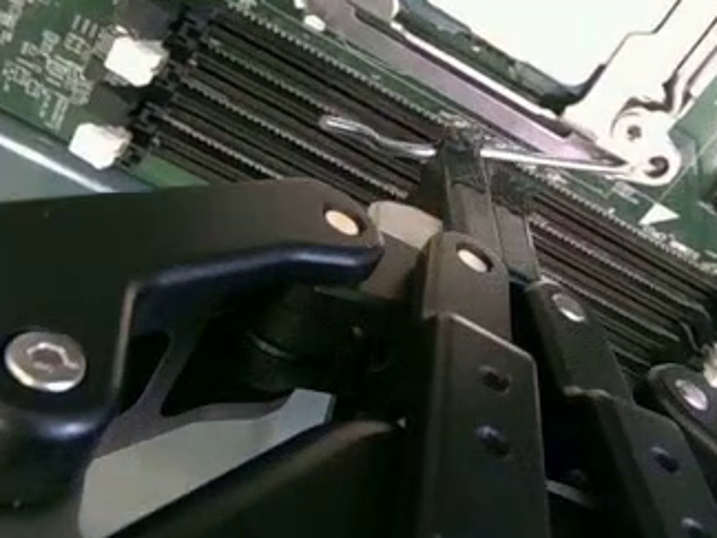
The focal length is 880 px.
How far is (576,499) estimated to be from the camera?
3.59 inches

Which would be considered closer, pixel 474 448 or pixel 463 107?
pixel 474 448

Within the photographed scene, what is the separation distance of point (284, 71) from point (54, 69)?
4.9 cm

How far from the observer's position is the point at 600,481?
0.091 meters

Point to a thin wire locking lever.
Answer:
(392, 145)

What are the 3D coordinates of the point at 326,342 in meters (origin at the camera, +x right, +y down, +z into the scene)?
(-0.004, 0.009, 0.109)

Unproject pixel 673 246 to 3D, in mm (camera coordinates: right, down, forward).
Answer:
(73, -5, 200)

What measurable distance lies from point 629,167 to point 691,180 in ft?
0.051

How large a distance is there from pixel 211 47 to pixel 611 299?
0.354ft

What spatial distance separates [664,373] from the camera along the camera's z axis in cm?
11.8

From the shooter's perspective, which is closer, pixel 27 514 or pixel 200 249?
pixel 27 514

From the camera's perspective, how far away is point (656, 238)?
0.655 feet

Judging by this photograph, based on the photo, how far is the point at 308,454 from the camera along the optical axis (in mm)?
82

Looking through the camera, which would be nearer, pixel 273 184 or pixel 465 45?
pixel 273 184

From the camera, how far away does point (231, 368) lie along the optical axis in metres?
0.108

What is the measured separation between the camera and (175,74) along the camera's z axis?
172 millimetres

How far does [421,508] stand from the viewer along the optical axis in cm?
7.1
